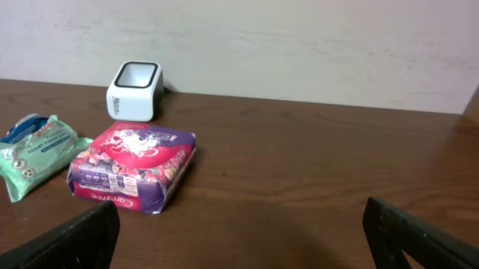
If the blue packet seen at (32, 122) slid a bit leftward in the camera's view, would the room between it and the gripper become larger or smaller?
larger

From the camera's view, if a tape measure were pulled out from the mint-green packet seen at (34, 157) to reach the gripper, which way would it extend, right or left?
right

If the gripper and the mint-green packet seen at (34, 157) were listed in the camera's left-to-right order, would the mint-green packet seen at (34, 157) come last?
no

